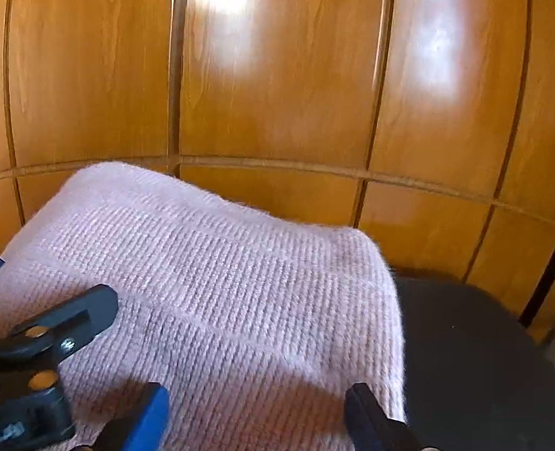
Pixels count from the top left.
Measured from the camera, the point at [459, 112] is 59.0 cm away.
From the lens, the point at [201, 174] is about 59.2 cm away.
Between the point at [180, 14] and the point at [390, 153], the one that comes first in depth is the point at [180, 14].
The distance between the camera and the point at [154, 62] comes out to 50.3 cm.
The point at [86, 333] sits 10.3 cm from the camera.
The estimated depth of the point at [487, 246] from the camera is 73.8 cm.
